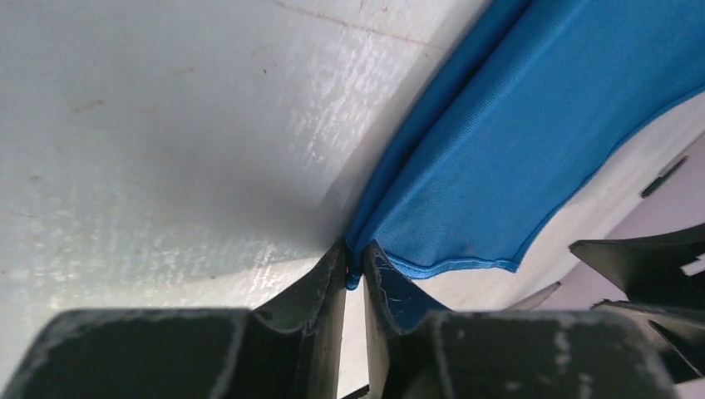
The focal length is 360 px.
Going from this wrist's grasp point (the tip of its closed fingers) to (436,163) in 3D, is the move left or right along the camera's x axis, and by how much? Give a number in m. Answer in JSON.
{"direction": "right", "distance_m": 0.032}

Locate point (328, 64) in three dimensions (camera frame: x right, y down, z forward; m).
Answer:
(-0.006, -0.034, 0.089)

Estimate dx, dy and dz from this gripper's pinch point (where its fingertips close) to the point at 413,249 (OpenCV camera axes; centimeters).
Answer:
(3.2, 0.7, 3.3)

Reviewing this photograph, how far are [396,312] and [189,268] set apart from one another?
2.70 inches

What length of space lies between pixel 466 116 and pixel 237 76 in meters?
0.082

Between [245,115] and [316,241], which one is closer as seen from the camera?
[245,115]

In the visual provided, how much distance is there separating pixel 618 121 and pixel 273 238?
0.260m

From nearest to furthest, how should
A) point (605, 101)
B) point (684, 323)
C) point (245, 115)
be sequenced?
point (245, 115) < point (605, 101) < point (684, 323)

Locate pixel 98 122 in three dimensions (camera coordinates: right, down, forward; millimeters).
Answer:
(-49, -15, 68)

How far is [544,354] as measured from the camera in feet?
0.103

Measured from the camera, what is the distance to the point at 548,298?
853 mm

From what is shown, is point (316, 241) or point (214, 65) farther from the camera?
point (316, 241)

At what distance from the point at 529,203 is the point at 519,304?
0.461 metres

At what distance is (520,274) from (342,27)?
449mm

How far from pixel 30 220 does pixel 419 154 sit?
0.360ft

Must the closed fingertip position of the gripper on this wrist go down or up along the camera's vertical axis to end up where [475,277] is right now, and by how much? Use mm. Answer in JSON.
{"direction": "down", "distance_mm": 51}

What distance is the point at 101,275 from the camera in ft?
0.300

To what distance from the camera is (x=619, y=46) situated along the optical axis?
0.577ft

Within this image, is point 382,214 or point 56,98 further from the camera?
point 382,214

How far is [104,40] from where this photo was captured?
0.060m

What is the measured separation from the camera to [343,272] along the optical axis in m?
0.127

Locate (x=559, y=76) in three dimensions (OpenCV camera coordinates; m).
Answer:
(0.093, -0.056, 0.160)

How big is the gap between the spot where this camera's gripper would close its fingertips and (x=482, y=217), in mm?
101

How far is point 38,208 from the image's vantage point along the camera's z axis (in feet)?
0.237

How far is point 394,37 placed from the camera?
9.5 centimetres

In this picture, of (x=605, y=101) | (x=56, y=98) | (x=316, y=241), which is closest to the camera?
(x=56, y=98)

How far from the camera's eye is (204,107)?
0.078 m
